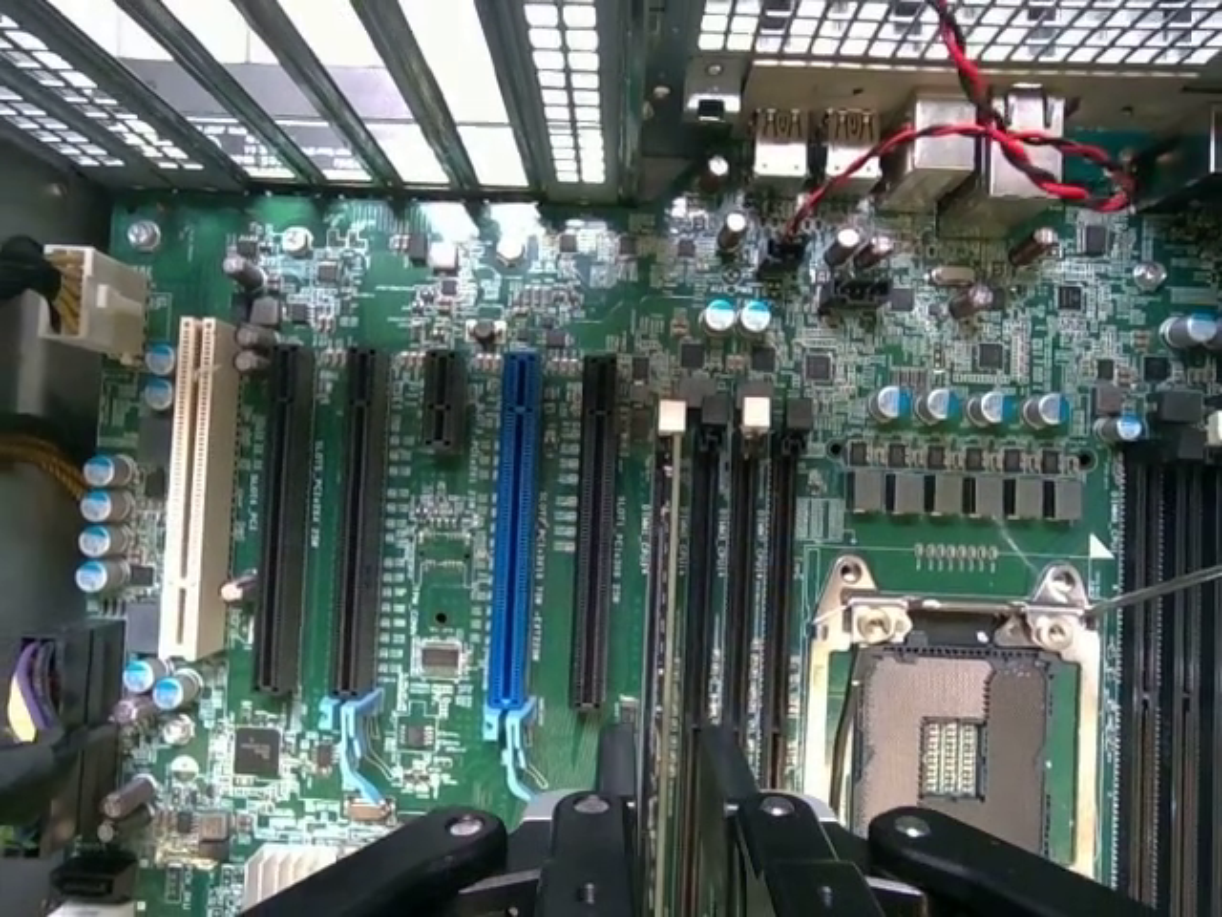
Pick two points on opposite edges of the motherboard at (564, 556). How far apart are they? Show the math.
Physical size ≈ 26.9 cm
Endpoints: (96, 556), (1119, 556)
Size in the image = 1119 - 96 = 1023 px
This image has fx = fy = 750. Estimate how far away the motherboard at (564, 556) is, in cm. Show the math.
Distance = focal length × physical size / size in the image = 750 × 26.9 / 1023 = 19.7 cm
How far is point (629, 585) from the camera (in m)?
0.198
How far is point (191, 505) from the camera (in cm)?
18.7
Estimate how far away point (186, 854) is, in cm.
19.7
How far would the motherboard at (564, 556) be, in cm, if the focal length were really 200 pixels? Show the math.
Distance = focal length × physical size / size in the image = 200 × 26.9 / 1023 = 5.3 cm
